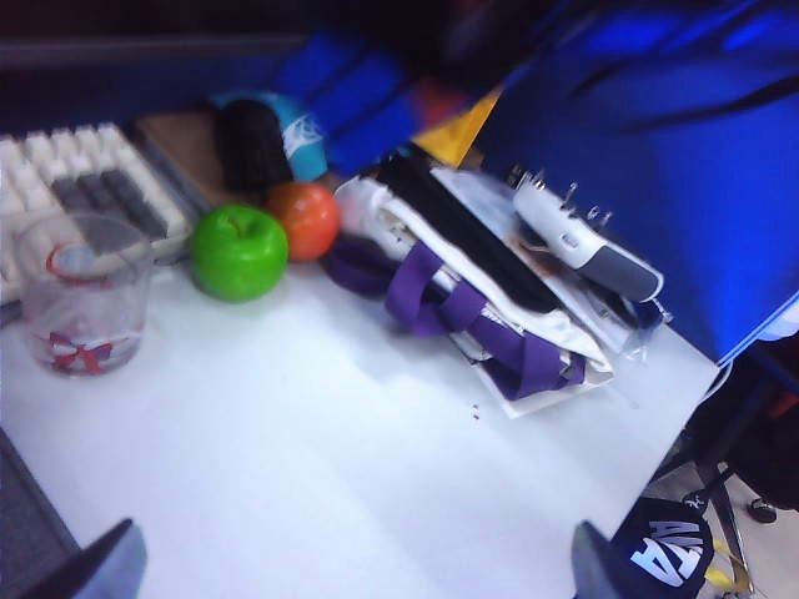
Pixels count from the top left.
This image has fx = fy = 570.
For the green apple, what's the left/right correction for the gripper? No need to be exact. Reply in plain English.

To line the gripper up with the green apple, it needs to move 0.13 m left.

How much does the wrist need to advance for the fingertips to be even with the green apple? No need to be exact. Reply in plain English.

Only counting the approach direction, the green apple is forward of the fingertip plane by 0.35 m.

